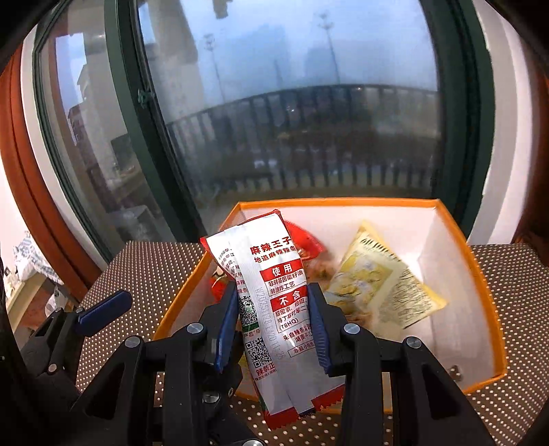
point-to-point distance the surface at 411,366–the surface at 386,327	12.1 cm
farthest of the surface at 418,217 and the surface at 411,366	the surface at 418,217
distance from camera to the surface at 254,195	57.7 cm
